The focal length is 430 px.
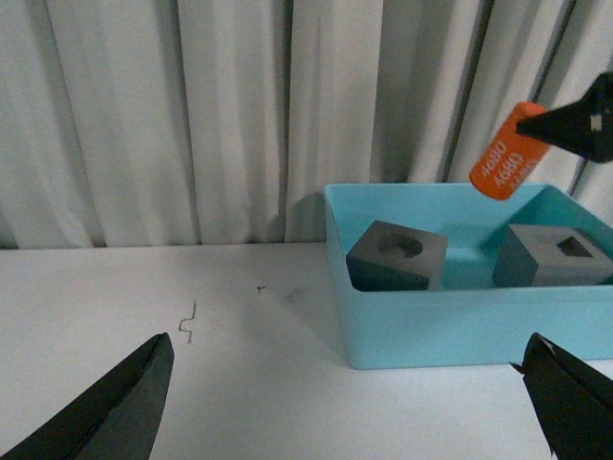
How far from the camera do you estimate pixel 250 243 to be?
2.110ft

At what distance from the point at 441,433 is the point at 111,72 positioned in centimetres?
50.0

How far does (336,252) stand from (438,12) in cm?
29.3

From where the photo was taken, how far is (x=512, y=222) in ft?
2.036

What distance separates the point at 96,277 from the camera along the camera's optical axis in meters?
0.565

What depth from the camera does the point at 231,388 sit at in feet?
1.338

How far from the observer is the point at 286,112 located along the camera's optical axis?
1.768 feet

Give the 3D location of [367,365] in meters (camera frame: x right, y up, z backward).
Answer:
(0.060, -0.134, -0.425)

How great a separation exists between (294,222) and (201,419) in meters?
0.316

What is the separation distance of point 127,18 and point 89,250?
0.325 metres

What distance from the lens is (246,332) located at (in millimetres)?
478

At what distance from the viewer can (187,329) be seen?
0.480 metres

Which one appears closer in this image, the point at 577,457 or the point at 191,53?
the point at 577,457

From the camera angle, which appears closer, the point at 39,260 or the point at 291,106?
the point at 291,106

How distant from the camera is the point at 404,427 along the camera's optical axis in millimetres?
374

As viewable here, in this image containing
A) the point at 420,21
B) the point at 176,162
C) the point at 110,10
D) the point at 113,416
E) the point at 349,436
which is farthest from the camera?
the point at 176,162

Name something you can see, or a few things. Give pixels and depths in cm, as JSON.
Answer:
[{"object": "white table", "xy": [115, 306], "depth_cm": 51.2}]

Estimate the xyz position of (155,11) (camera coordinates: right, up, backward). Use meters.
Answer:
(-0.160, 0.231, -0.462)
